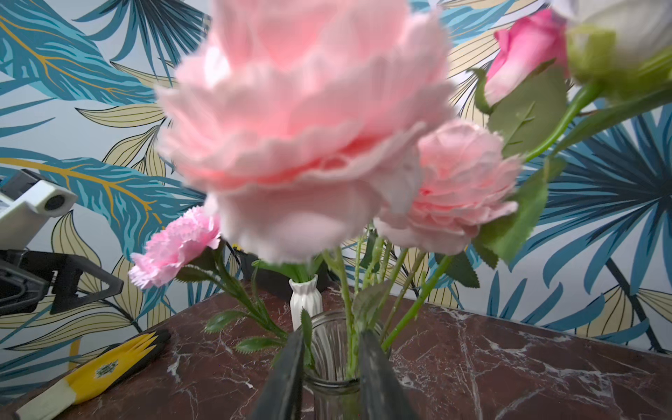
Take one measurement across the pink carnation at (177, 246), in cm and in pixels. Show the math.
True span ≈ 3.0 cm
Opposite edges: (165, 228), (189, 262)
Apparent span = √((189 − 165)² + (262 − 228)²) = 42 px
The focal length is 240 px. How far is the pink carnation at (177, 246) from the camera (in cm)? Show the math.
Depth = focal length × true span ÷ apparent span = 240 × 3.0 ÷ 42 = 17.1 cm
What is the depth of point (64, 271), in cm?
30.1
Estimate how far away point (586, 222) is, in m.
0.482
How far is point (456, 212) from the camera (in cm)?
9.9
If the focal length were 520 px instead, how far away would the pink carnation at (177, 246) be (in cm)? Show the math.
Depth = focal length × true span ÷ apparent span = 520 × 3.0 ÷ 42 = 37.1 cm
